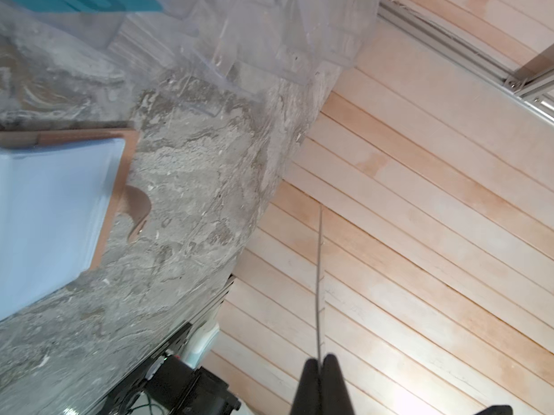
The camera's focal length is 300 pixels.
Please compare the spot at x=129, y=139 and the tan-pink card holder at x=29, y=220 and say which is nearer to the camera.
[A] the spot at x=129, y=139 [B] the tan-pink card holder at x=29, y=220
[B]
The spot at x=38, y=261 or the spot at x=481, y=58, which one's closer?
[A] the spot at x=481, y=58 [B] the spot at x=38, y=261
[B]
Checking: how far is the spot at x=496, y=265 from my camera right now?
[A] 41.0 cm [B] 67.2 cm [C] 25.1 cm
[B]
